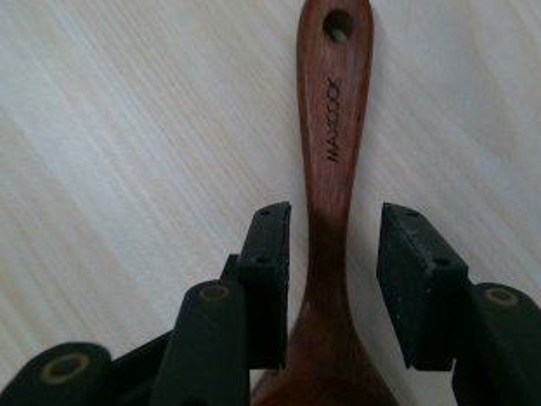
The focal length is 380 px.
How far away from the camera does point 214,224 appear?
0.136 m

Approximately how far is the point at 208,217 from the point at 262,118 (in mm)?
40

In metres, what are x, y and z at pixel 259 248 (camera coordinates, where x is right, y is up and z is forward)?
(-0.002, -0.009, 0.077)

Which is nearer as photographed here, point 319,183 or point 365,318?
point 319,183

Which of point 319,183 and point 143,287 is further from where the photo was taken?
point 143,287

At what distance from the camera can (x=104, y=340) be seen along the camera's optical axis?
141mm

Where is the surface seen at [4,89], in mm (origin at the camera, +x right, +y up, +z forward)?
(-94, 40, 139)

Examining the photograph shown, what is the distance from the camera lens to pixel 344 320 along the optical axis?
10.2cm

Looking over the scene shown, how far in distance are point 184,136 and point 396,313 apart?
9.2 centimetres

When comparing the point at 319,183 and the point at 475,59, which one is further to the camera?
the point at 475,59

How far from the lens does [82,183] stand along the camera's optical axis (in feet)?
0.456

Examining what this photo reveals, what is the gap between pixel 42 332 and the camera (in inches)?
5.60

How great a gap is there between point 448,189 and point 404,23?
0.197 feet

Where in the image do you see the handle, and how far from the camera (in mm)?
[330,153], 114 mm

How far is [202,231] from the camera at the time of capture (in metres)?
0.136

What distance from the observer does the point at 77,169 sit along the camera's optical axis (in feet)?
0.455

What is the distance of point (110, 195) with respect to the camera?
0.138m

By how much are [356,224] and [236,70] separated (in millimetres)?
69
